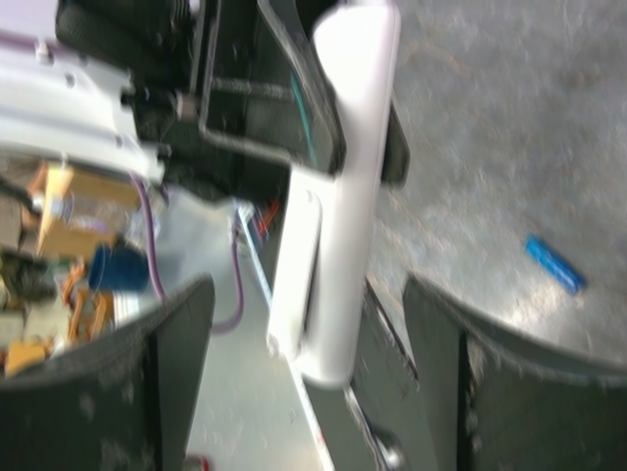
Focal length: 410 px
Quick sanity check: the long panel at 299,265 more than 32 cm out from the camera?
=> no
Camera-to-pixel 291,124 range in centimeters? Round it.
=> 15 cm
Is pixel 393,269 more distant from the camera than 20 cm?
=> yes
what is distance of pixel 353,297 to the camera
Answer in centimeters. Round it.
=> 15 cm
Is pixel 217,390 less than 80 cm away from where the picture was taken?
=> yes
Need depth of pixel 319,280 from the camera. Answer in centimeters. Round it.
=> 15 cm
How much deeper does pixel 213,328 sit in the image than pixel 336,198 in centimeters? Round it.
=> 29 cm
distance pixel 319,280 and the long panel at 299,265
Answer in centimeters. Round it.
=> 1 cm
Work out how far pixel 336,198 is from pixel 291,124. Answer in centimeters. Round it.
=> 3 cm
